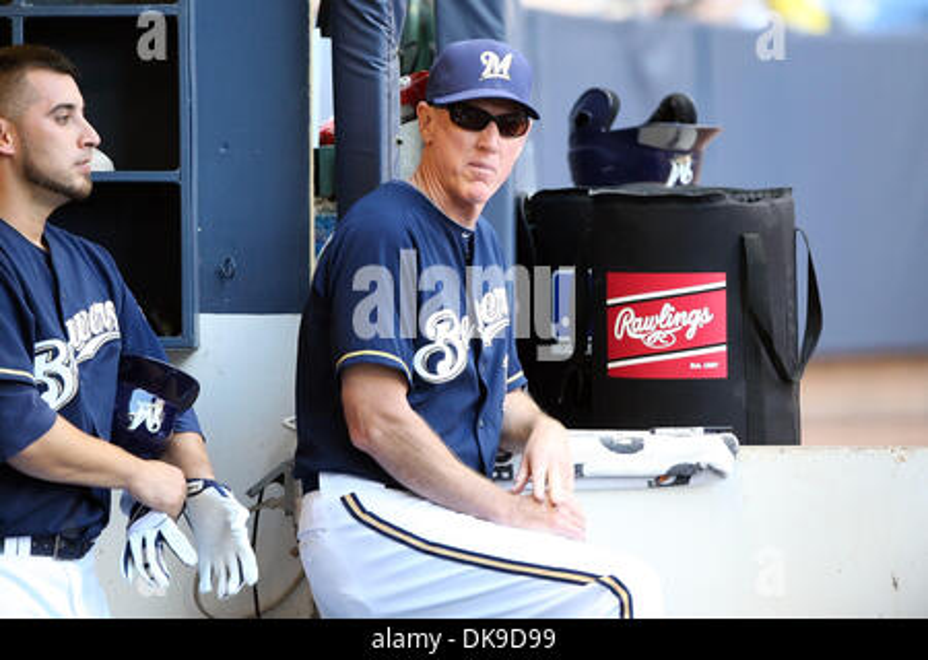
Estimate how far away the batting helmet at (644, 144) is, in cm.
727.3
